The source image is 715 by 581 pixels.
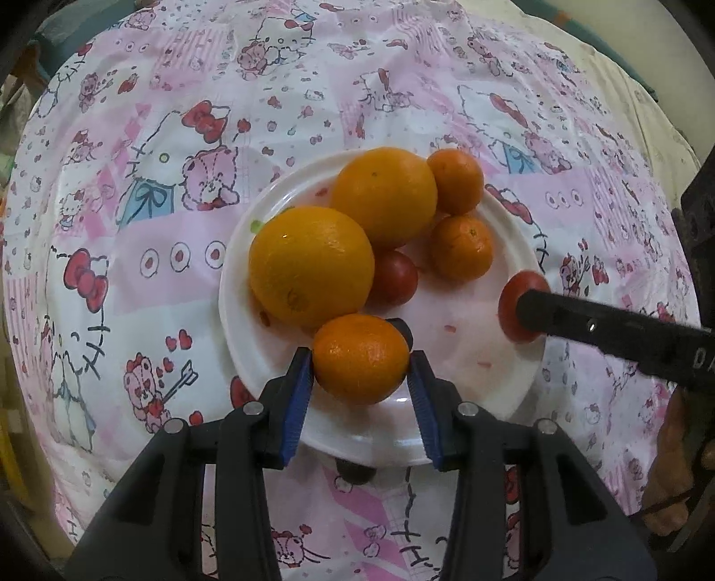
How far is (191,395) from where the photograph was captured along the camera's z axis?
0.393ft

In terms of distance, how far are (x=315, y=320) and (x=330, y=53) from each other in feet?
0.947

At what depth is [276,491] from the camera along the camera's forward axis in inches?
4.64

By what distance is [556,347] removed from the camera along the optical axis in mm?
162

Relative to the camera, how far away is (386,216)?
0.461 feet

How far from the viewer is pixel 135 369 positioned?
0.373ft

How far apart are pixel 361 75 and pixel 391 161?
0.482ft

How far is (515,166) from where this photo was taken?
0.214 metres

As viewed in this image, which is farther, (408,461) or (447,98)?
(447,98)

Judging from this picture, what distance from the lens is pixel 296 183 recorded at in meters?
0.164

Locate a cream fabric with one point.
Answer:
(625, 89)

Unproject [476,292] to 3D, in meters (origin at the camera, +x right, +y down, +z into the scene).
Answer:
(0.080, 0.004, 0.176)

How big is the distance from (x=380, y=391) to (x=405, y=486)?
8.5 cm

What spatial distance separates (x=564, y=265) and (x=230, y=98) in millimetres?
329

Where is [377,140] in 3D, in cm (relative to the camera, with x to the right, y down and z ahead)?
(1.5, -11.8, 20.1)

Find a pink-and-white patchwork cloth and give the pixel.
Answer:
[187,147]

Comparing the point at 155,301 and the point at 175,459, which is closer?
the point at 175,459

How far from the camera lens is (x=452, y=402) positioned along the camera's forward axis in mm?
81

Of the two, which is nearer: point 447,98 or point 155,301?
point 155,301
